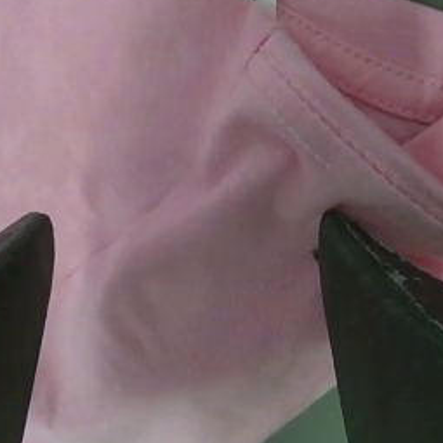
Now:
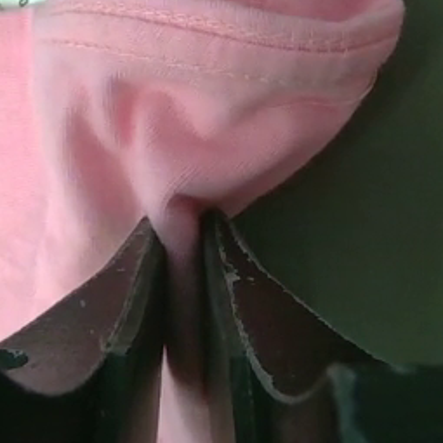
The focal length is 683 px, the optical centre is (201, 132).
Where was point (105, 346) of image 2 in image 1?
on the gripper
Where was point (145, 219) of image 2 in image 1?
moved
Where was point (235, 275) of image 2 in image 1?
on the gripper
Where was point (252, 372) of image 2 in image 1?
on the gripper
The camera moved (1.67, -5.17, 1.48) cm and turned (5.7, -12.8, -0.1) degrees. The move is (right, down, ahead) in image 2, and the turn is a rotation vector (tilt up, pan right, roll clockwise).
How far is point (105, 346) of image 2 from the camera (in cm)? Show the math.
Same point in image 1: it moves with the camera, so can't triangulate
Depth by eye ≈ 7.8 cm
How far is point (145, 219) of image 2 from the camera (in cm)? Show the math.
Same point in image 1: it moved, so can't triangulate
Depth by eye ≈ 13.6 cm
